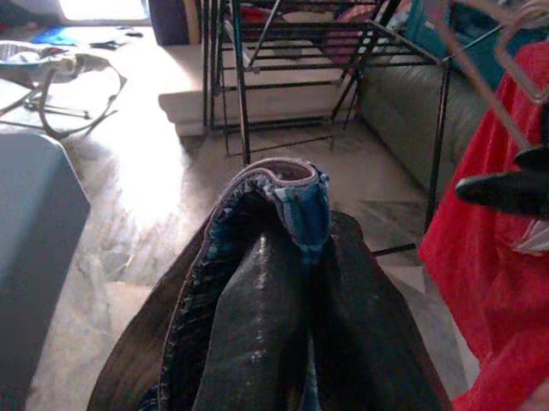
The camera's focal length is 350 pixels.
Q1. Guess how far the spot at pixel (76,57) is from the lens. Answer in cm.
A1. ~130.4cm.

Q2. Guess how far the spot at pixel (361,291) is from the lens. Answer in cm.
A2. ~6.1cm.

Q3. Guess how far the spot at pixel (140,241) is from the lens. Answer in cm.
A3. ~100.8cm.

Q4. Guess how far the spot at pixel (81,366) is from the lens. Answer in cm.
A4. ~75.3cm.

